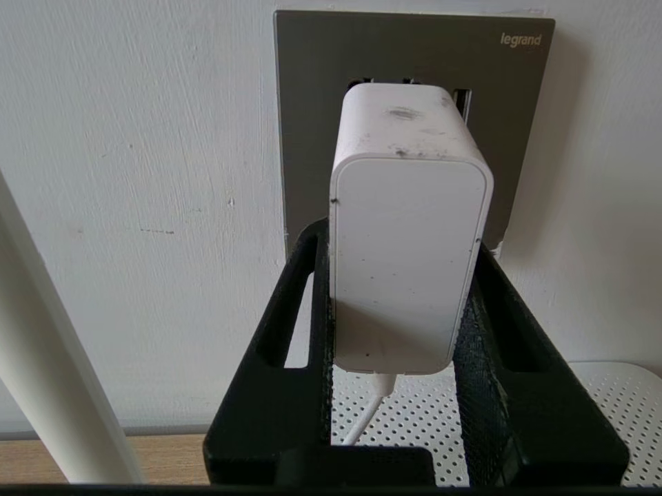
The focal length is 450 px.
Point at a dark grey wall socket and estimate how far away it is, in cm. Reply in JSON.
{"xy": [478, 56], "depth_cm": 14.4}
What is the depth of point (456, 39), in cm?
14.0
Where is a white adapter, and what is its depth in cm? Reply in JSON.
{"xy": [411, 180], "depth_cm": 8.1}
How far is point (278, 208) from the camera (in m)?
0.18
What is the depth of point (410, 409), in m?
0.20
